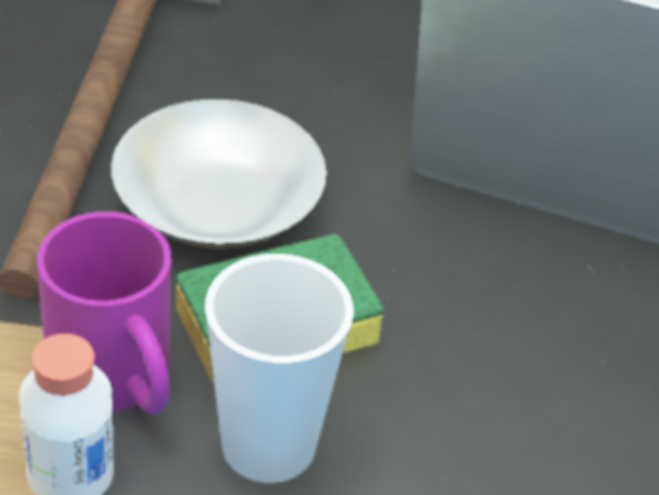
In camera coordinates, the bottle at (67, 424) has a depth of 79.7 centimetres.
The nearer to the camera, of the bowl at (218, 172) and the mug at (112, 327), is the mug.
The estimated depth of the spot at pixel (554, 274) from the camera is 99.5 centimetres.
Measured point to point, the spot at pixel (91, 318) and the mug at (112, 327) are 1.3 centimetres apart.
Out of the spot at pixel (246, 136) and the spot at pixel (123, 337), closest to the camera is the spot at pixel (123, 337).
